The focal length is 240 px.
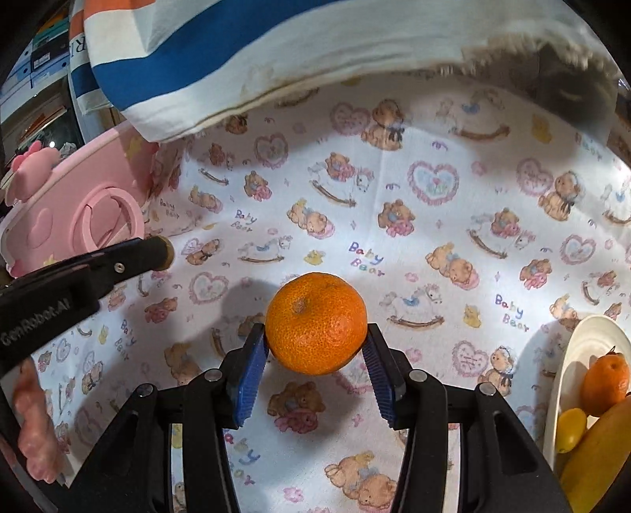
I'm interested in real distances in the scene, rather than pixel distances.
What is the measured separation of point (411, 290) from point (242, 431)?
0.479 feet

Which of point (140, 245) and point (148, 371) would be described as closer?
point (140, 245)

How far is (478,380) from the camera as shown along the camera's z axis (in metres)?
0.114

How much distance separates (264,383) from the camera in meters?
0.127

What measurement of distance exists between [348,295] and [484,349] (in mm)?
111

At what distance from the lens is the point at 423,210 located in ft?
0.525

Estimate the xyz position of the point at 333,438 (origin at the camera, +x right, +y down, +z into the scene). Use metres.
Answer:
(0.010, 0.090, 0.104)

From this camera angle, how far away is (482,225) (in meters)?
0.141

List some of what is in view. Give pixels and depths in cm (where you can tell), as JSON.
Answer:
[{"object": "large yellow apple", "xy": [599, 454]}, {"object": "cream plate", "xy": [579, 347]}, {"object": "orange mandarin", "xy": [316, 322], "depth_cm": 9.7}, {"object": "small yellow fruit", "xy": [569, 428]}]

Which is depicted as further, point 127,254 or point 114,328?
point 114,328

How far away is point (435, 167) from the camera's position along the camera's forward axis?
0.137 meters

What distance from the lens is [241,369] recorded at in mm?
80

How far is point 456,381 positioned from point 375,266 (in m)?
0.106

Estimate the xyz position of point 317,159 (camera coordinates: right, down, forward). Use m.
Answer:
(0.001, -0.083, 0.175)

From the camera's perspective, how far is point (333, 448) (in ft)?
0.326

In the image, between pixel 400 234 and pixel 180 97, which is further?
pixel 400 234

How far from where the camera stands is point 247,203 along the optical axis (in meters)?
0.238

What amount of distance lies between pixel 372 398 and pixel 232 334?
0.097 metres
